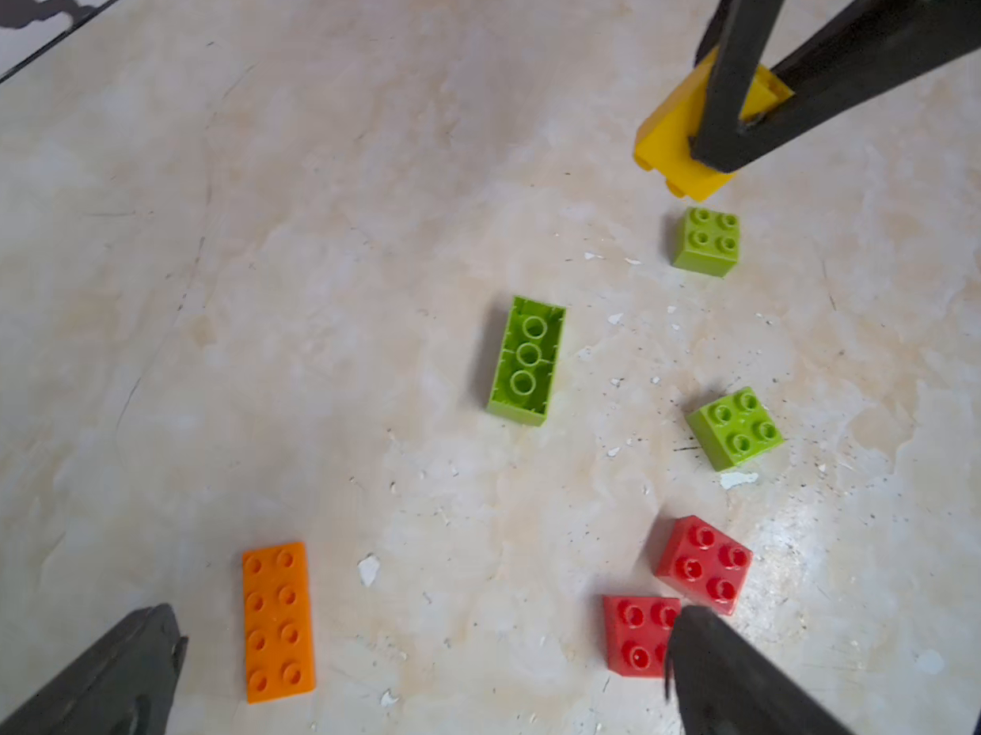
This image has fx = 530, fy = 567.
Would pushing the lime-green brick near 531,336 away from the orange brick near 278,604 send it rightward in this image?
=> yes
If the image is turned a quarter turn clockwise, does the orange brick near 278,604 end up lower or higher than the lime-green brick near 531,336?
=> higher
